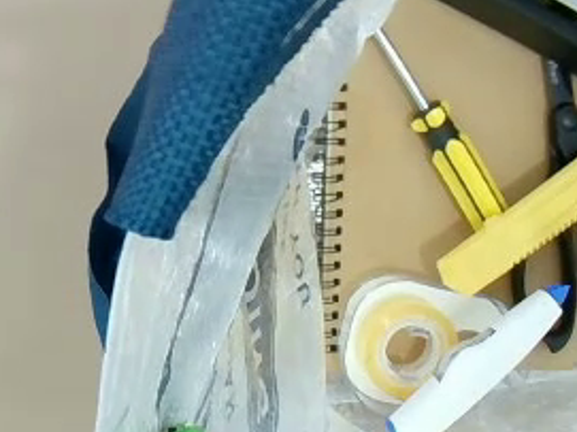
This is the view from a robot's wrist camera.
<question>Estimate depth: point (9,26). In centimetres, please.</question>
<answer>around 34.3 cm</answer>
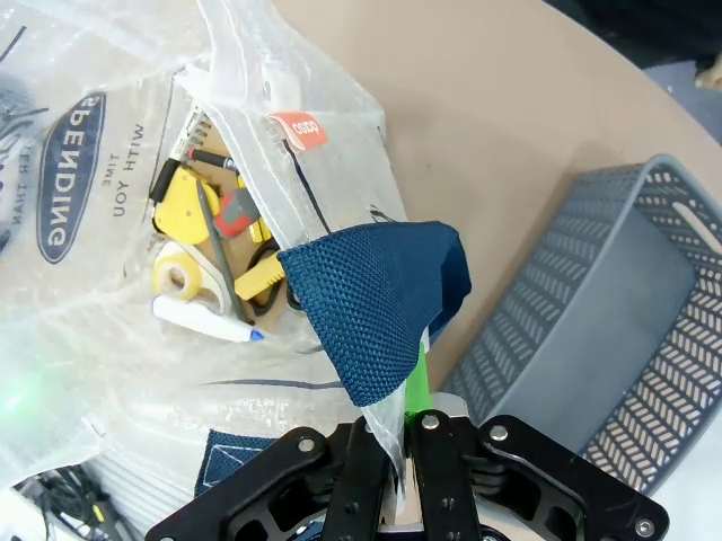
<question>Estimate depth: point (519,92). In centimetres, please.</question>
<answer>around 33.2 cm</answer>
